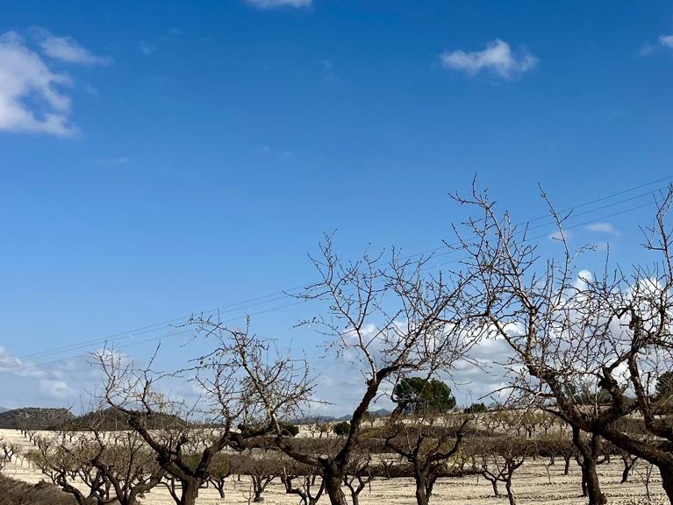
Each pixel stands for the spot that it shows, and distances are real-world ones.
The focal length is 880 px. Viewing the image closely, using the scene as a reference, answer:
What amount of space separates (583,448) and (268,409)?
5.47 meters

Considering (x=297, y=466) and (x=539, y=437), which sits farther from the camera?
(x=539, y=437)

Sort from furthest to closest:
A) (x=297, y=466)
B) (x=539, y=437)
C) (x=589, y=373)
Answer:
(x=539, y=437)
(x=297, y=466)
(x=589, y=373)

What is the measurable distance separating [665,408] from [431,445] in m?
32.6

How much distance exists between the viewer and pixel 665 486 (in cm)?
792

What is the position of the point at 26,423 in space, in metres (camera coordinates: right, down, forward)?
(-10.48, 5.97, 31.61)

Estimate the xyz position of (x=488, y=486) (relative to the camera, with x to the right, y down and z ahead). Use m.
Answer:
(8.49, 13.21, 47.71)

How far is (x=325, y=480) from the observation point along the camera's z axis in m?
14.0

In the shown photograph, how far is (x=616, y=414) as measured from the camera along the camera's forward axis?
25.0 feet

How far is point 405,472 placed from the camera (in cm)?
4987

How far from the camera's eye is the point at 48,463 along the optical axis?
36.0 meters

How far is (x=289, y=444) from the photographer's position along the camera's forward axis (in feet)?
48.9

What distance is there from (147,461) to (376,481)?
28280mm

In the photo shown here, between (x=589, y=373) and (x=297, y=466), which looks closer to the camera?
(x=589, y=373)

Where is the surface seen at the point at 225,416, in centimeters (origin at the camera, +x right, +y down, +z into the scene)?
(-221, 340, 1820)

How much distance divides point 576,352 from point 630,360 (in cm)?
52

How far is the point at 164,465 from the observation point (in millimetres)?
20933

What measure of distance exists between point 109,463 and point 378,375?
63.8ft

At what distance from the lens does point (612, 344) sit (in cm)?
807

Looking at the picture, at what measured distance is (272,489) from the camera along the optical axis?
6012 cm

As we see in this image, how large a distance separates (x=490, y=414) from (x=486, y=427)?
71.3 feet

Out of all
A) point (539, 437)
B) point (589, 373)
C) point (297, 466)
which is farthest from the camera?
point (539, 437)
